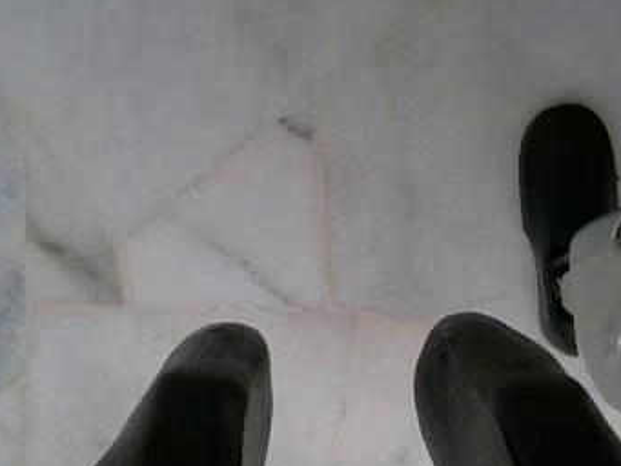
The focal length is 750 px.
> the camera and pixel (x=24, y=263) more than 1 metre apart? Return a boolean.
false
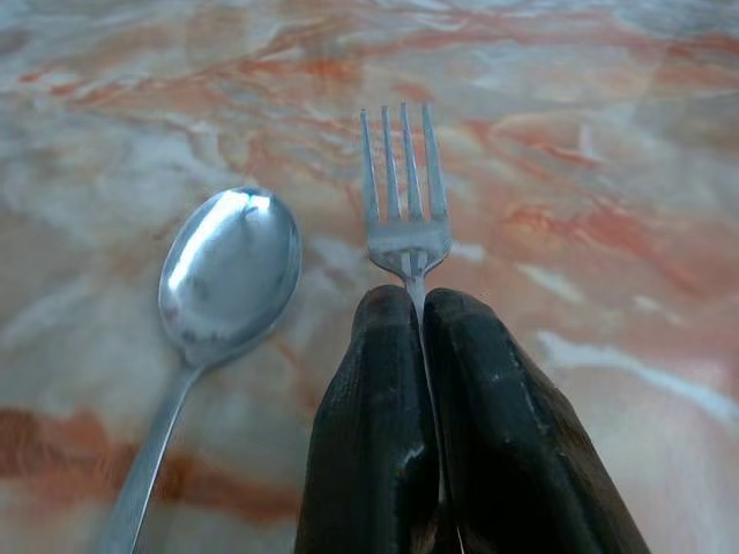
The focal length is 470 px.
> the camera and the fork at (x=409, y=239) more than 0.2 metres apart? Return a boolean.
false
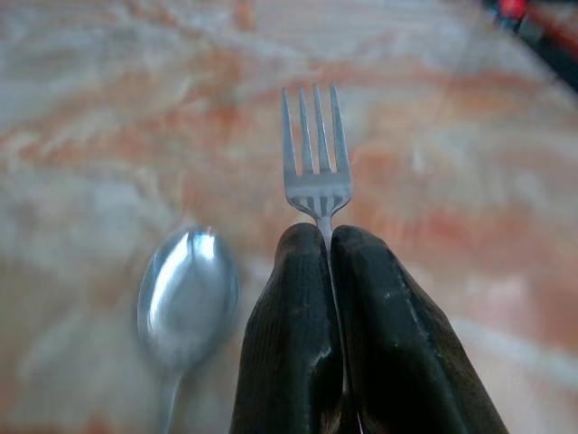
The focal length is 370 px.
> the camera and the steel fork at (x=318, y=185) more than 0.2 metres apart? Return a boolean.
false
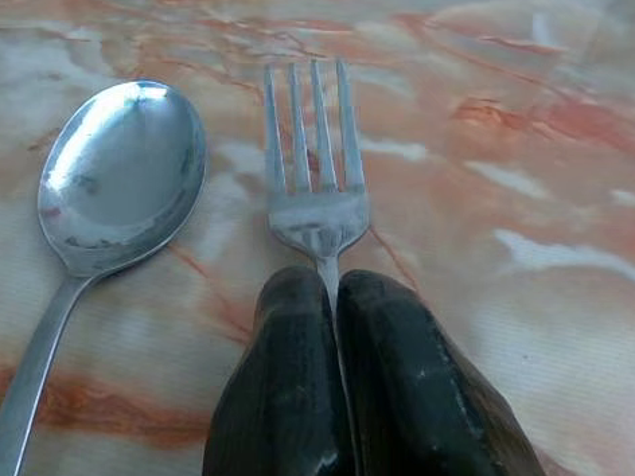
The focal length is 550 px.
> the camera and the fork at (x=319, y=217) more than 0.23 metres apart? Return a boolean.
false
